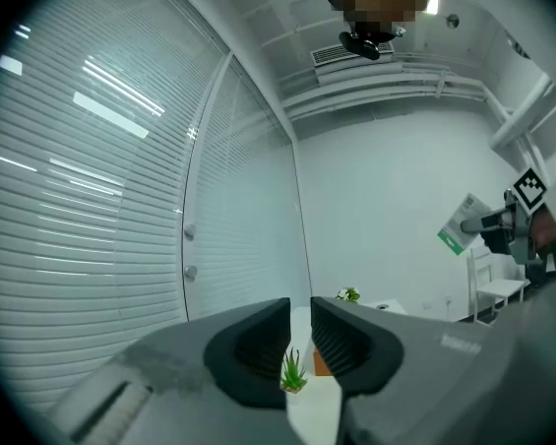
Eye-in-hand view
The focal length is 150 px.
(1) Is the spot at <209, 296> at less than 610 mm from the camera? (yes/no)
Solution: Yes.
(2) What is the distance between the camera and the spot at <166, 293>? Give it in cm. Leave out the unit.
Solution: 28.2
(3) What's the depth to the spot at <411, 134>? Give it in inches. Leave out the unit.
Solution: 36.9
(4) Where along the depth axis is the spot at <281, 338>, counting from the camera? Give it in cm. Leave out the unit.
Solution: 9.0
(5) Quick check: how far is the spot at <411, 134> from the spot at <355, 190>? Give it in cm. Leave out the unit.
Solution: 83.1
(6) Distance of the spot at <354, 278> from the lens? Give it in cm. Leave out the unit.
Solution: 103.0
